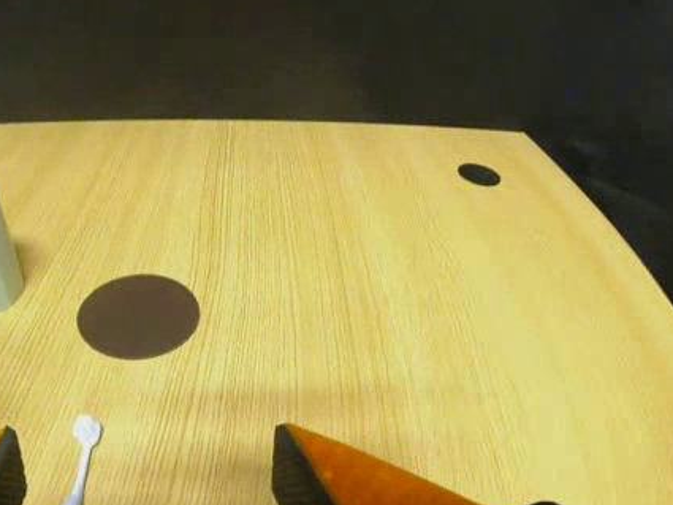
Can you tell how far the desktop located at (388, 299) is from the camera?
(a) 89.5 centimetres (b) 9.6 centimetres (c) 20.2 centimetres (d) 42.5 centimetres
d
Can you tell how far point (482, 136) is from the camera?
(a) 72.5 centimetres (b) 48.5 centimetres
a
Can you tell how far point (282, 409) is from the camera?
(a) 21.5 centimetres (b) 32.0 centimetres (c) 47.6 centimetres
b
